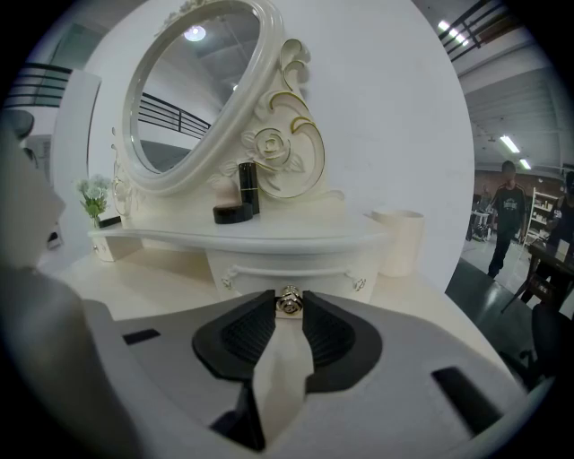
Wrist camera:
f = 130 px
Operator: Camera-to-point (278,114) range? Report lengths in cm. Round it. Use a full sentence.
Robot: Looking through the camera, point (278,114) is about 19 cm away.
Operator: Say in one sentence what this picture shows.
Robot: A gripper with black fingers reaches toward the ornate knob on the front of a white dressing table, with an oval mirror above it.
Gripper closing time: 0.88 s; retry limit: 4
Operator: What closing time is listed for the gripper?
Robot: 0.88 s
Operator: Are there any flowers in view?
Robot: Yes, there are pale flowers with green stems on the left.
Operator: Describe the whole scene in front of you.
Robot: Your black gripper fingers are at the metal knob of a white vanity drawer, below a decorated oval mirror. Dark cosmetic-like containers, a pale cylindrical container and some flowers are on the vanity. On the right, the room opens into a larger space with ceiling lights, shelves and a person in dark clothes.
